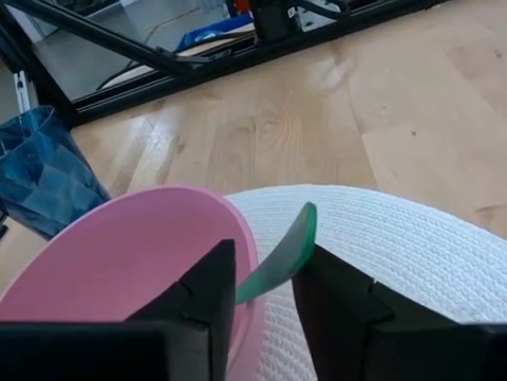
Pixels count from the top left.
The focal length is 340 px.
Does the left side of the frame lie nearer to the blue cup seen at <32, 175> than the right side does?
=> yes
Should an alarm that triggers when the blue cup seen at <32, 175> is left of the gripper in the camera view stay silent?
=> no
